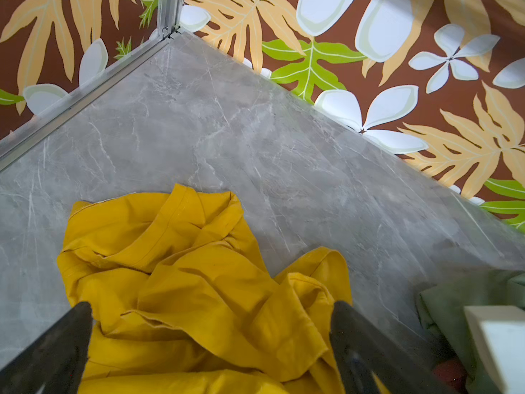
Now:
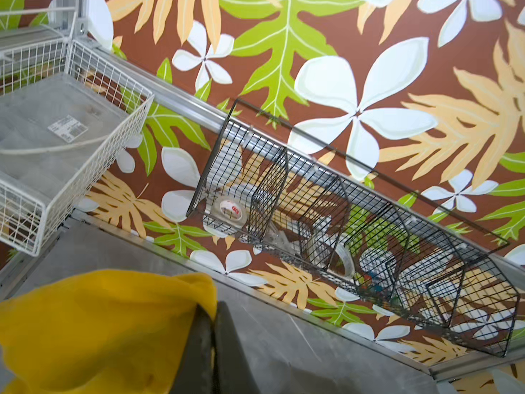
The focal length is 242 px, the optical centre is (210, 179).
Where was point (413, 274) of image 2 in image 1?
out of view
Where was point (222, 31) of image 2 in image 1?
out of view
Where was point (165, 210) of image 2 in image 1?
[301, 14]
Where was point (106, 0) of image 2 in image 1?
out of view
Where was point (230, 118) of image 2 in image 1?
out of view
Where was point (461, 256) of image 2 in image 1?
out of view
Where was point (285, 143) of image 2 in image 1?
out of view
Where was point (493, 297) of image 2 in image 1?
out of view
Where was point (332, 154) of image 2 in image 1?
out of view
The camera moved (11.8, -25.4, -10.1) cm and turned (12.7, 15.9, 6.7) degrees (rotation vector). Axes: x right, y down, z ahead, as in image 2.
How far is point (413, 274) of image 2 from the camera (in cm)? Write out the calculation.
Same point in image 1: out of view, so can't triangulate
Estimated depth ≈ 56.3 cm
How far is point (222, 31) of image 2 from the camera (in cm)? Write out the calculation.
Same point in image 1: out of view, so can't triangulate
Estimated depth ≈ 36.8 cm
